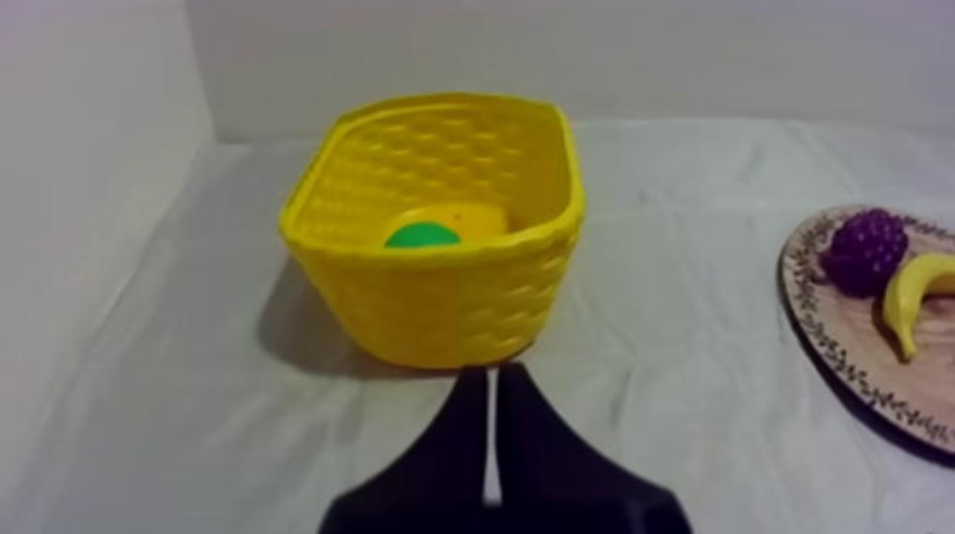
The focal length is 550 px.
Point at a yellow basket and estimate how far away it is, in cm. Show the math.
Pixel: (442, 307)
Opposite edges: (282, 231), (577, 231)
Apparent size = 577 - 282 = 295 px
True size ≈ 17.6 cm
Depth = focal length * true size / apparent size = 550 * 17.6 / 295 = 32.8 cm
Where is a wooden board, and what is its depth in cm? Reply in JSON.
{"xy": [907, 389], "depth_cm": 31.2}
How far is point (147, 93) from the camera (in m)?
0.51
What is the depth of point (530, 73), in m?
0.65
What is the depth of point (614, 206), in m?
0.53
